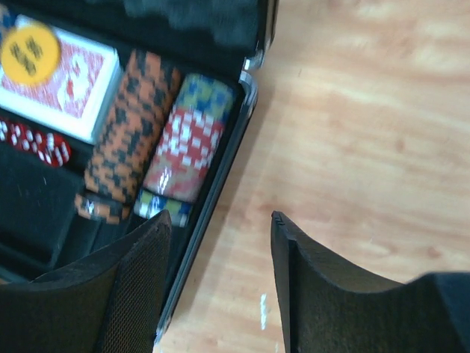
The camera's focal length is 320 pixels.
Q1. What is the distance that the fingertips are from the yellow BIG BLIND button (cm)?
A1. 21.4 cm.

